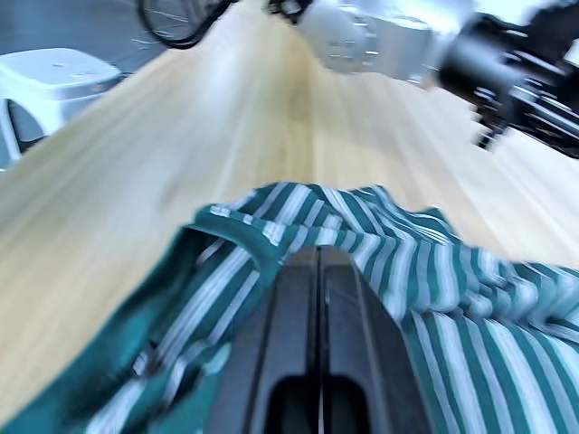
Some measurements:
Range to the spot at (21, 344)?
approximately 5.4 inches
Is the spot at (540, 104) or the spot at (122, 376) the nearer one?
the spot at (122, 376)
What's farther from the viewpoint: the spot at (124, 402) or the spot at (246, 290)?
the spot at (246, 290)
